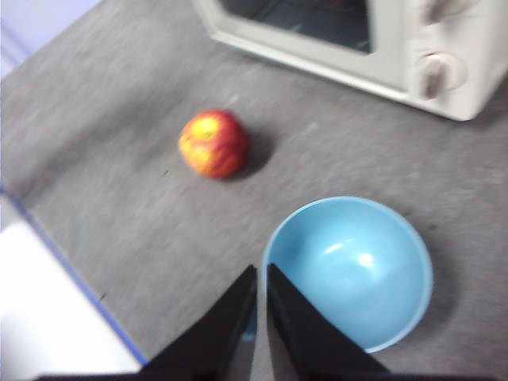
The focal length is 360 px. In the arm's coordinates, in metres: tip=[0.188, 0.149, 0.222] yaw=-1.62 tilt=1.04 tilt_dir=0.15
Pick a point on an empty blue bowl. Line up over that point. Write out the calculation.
Empty blue bowl: pixel (349, 270)
Going straight down, the gripper lands at: (339, 375)
Error right in the image ≈ 0.020 m
Error up in the image ≈ 0.081 m
Image right, in the arm's axes = (cos(yaw), sin(yaw)) = (cos(-1.62), sin(-1.62)) = (-0.049, -0.999)
Image up, in the arm's axes = (-sin(yaw), cos(yaw)) = (0.999, -0.049)
Move = error right × image right + error up × image up = 0.020 × (-0.049, -0.999) + 0.081 × (0.999, -0.049) = (0.080, -0.024) m
New position = tip + move = (0.188, 0.149) + (0.080, -0.024) = (0.268, 0.125) m
Distance to move = √(0.080² + (-0.024)²) = 0.084 m
Lined up already (within 0.02 m)? 0.084 ≥ 0.02, so no
